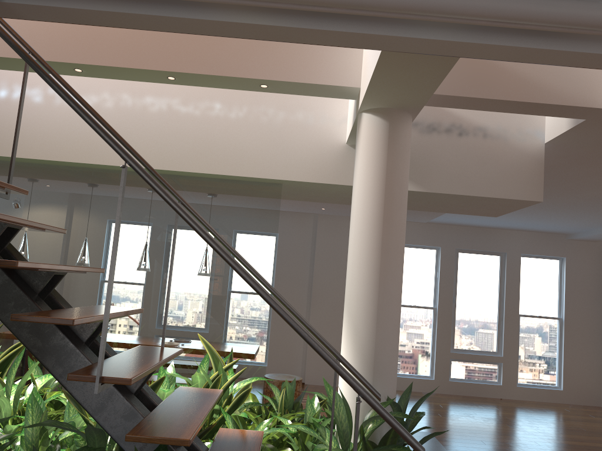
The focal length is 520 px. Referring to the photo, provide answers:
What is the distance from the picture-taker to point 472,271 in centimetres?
858

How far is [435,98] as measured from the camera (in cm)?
316

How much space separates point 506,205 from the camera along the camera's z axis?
4.06 meters

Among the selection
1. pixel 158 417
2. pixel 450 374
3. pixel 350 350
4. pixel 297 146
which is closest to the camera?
pixel 158 417

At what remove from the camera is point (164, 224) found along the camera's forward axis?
153 inches

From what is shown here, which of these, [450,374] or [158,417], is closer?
[158,417]

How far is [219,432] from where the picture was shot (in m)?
2.26

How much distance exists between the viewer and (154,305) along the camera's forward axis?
3821 mm

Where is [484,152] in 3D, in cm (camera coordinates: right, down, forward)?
(136, -54, 385)

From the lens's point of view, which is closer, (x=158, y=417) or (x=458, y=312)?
(x=158, y=417)

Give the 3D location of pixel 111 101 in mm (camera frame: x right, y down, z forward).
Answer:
(-1392, -911, 3839)

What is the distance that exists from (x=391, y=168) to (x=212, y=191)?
1517 millimetres

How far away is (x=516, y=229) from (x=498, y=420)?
10.4 ft

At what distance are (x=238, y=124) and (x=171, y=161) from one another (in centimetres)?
56

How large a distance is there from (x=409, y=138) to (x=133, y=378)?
2.11 m

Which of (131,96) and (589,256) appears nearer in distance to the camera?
(131,96)

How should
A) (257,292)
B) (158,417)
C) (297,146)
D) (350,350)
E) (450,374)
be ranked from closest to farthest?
(257,292) < (158,417) < (350,350) < (297,146) < (450,374)

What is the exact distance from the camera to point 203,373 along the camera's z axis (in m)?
3.09

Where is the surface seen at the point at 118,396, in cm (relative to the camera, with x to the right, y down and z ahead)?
(-65, 60, 184)

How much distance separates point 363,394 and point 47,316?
3.35ft

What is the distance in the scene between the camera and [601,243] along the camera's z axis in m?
8.59

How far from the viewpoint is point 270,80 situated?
10.2 ft

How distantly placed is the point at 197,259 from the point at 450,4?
2858mm
